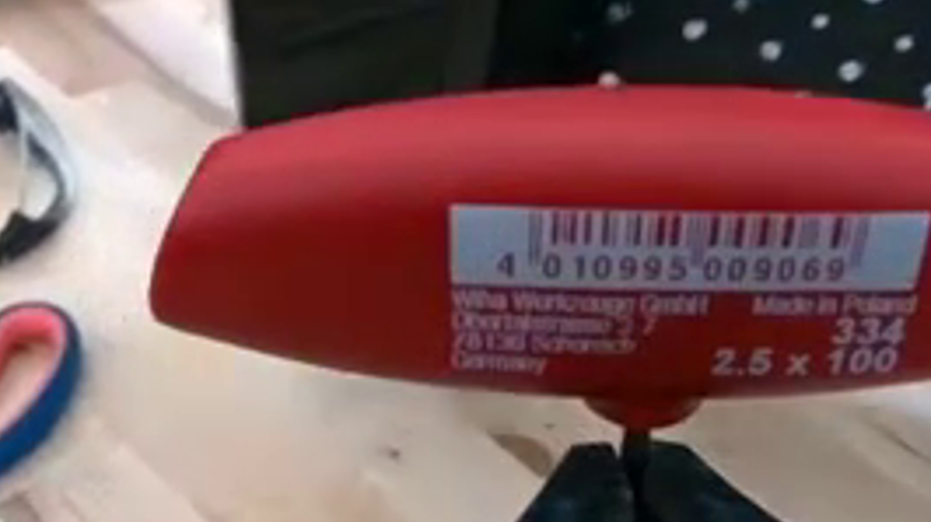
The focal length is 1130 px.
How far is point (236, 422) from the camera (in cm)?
36.1
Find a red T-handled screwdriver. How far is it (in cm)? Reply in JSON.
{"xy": [656, 250], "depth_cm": 8.2}
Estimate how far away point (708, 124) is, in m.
0.082
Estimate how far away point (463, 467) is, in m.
0.354
